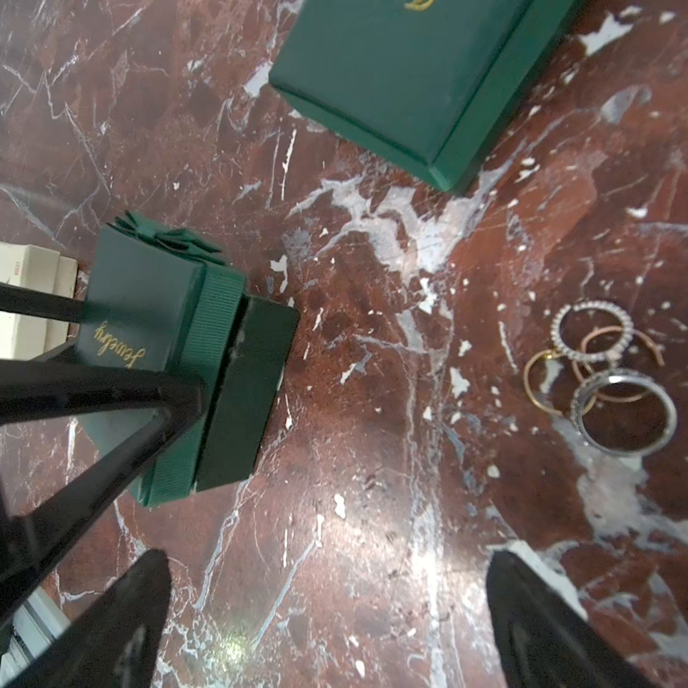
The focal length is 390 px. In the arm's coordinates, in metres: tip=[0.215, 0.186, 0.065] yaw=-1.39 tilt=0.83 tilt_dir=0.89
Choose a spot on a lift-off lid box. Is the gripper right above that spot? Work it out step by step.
Lift-off lid box: pixel (252, 386)
Spot straight below the gripper: (418, 513)
Error right in the picture ≈ -0.066 m
Error up in the picture ≈ 0.043 m
Picture right, in the arm's axes = (cos(yaw), sin(yaw)) = (cos(-1.39), sin(-1.39)) = (0.180, -0.984)
Picture up, in the arm's axes = (-sin(yaw), cos(yaw)) = (0.984, 0.180)
Move = error right · picture right + error up · picture up = -0.066 · (0.180, -0.984) + 0.043 · (0.984, 0.180) = (0.030, 0.073) m
New position = tip + move = (0.215, 0.186) + (0.030, 0.073) = (0.245, 0.259) m
Length of the move = √(0.030² + 0.073²) = 0.079 m
Lined up (within 0.02 m)? 0.079 ≥ 0.02, so no
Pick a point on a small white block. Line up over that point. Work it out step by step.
Small white block: pixel (23, 270)
Spot straight below the gripper: (418, 513)
Error right in the picture ≈ -0.279 m
Error up in the picture ≈ 0.123 m
Picture right, in the arm's axes = (cos(yaw), sin(yaw)) = (cos(-1.39), sin(-1.39)) = (0.180, -0.984)
Picture up, in the arm's axes = (-sin(yaw), cos(yaw)) = (0.984, 0.180)
Move = error right · picture right + error up · picture up = -0.279 · (0.180, -0.984) + 0.123 · (0.984, 0.180) = (0.071, 0.297) m
New position = tip + move = (0.215, 0.186) + (0.071, 0.297) = (0.286, 0.483) m
Length of the move = √(0.071² + 0.297²) = 0.305 m
Already lined up (within 0.02 m)? 0.305 ≥ 0.02, so no
